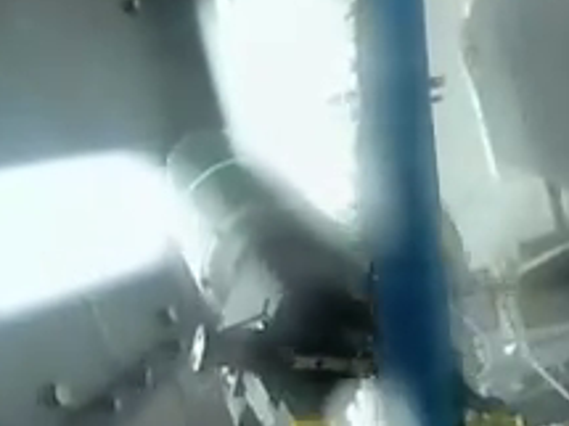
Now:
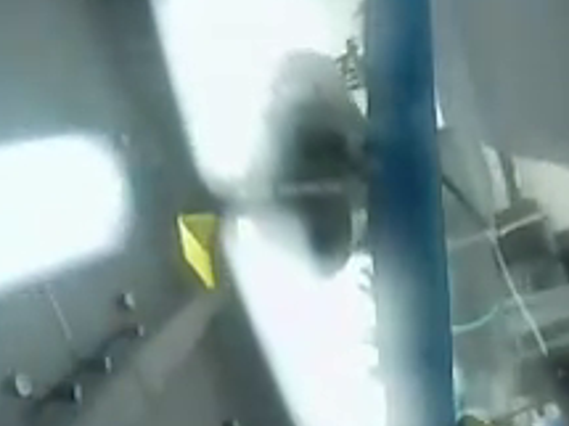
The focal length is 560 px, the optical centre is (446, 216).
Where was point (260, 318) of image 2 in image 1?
hidden
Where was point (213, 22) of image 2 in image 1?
[260, 42]
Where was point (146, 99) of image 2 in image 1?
[193, 116]
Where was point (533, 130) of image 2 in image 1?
out of view
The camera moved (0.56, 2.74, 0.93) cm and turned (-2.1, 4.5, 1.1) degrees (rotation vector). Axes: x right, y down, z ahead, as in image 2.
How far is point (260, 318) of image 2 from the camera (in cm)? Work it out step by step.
In image 1: hidden, so can't triangulate
Depth ~ 451.2 cm
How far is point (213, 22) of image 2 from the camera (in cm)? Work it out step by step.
In image 1: (260, 42)
Lens distortion: too large to triangulate
Depth ~ 417.5 cm
